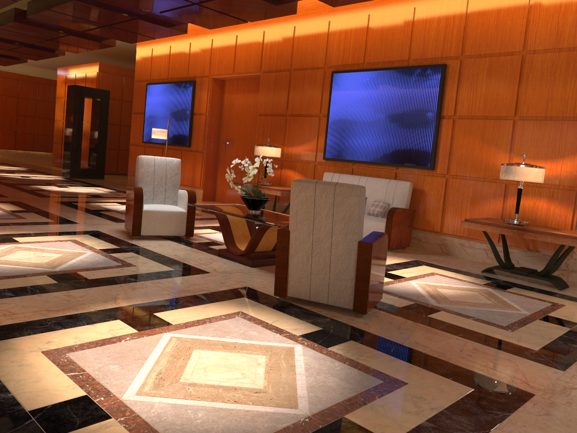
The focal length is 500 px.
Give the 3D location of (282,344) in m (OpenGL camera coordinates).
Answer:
(-0.04, -0.88, -2.97)

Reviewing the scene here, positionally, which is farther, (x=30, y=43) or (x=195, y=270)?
(x=30, y=43)

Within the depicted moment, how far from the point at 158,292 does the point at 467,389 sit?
89.2 inches

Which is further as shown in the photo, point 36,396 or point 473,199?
point 473,199

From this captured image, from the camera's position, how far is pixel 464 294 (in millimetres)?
4648

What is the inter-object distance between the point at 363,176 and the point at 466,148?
1545 mm

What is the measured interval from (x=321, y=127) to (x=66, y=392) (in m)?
6.71

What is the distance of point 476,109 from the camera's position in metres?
6.54

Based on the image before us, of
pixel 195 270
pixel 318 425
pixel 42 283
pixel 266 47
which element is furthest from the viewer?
pixel 266 47

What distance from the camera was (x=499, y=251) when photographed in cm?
636

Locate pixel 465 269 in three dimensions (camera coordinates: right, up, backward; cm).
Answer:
(208, -86, -587)

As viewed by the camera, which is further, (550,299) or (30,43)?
(30,43)

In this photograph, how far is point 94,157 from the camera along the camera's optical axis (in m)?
14.0

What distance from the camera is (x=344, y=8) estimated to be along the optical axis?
8.11 m

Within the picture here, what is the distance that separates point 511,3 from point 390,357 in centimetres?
521

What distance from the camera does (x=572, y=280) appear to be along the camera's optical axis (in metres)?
5.78

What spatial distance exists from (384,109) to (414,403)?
5.64 meters

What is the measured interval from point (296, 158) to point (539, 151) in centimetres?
401

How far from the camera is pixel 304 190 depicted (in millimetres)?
3623

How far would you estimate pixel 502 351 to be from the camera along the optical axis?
3.22 meters

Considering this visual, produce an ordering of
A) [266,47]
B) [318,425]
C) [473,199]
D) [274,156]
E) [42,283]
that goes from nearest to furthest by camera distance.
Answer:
[318,425] < [42,283] < [473,199] < [274,156] < [266,47]

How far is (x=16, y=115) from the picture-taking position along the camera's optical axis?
75.1 feet

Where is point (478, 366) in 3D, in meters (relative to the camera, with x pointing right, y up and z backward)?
(1.11, -0.99, -2.92)
